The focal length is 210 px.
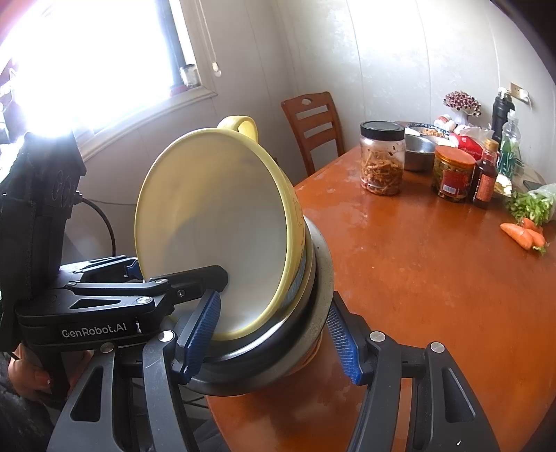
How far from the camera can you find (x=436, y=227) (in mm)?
295

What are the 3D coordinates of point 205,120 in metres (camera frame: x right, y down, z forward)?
(-0.330, -0.566, 0.888)

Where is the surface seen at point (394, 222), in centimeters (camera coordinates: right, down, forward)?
(20.9, -2.7, 33.0)

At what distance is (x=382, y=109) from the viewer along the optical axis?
92.4 cm

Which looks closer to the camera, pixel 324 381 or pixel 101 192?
pixel 324 381

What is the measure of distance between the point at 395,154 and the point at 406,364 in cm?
38.2

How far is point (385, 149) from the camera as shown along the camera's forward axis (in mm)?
332

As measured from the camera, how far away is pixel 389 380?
49 mm

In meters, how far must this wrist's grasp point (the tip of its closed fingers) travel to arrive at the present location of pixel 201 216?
0.073

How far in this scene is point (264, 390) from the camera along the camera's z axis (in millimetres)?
184

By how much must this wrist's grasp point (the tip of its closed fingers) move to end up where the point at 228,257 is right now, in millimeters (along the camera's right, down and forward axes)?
(-32, -24, 11)

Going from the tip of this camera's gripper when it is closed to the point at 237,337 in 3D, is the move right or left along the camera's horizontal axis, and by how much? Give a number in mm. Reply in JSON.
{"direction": "left", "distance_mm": 19}

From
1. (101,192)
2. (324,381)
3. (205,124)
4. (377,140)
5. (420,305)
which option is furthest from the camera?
(205,124)

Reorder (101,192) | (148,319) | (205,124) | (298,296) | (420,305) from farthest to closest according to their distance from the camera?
1. (205,124)
2. (101,192)
3. (420,305)
4. (298,296)
5. (148,319)

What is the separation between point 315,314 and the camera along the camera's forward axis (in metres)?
0.102

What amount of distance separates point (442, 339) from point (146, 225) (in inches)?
12.22

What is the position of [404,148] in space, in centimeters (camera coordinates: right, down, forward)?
(25.1, -17.2, 33.2)

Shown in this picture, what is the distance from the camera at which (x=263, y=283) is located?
12.2 cm

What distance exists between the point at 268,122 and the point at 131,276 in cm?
124.3

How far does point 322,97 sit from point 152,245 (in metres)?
1.304

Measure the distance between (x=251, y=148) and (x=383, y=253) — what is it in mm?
267

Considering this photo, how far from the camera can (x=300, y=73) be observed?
1.090m

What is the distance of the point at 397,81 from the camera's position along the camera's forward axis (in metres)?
0.756

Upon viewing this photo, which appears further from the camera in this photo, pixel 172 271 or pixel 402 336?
pixel 402 336

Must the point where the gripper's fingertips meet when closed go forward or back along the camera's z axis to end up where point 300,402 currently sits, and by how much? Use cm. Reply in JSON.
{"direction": "forward", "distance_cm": 3.8}

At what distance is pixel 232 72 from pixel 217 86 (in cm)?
13.0

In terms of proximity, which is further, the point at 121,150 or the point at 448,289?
the point at 121,150
